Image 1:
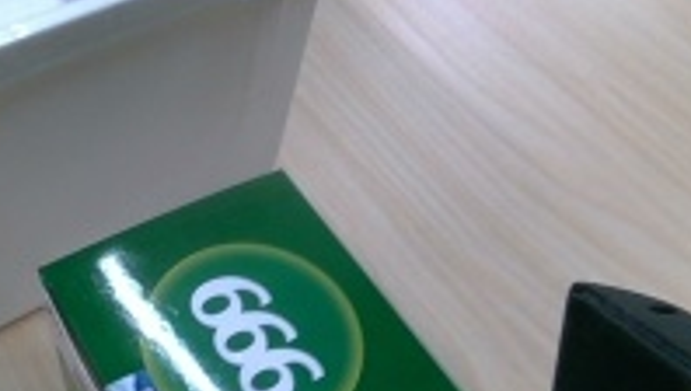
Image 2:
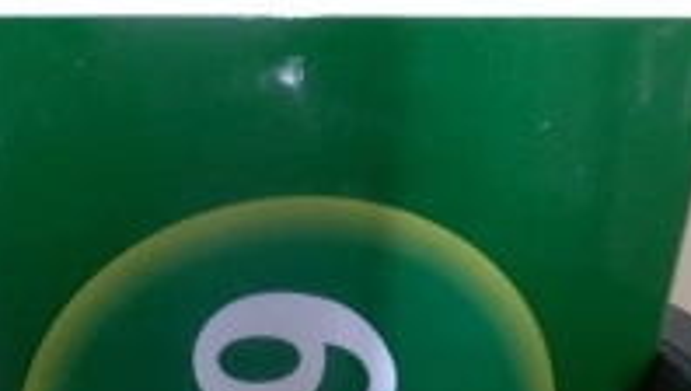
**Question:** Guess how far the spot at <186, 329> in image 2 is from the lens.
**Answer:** about 6.9 centimeters

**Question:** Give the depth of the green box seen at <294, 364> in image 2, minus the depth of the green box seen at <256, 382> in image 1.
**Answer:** -10.1 centimeters

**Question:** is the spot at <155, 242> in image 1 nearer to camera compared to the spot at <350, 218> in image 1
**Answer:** yes

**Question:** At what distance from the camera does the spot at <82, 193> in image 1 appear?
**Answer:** about 21.7 centimeters

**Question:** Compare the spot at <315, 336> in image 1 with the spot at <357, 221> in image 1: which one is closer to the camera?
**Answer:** the spot at <315, 336> in image 1

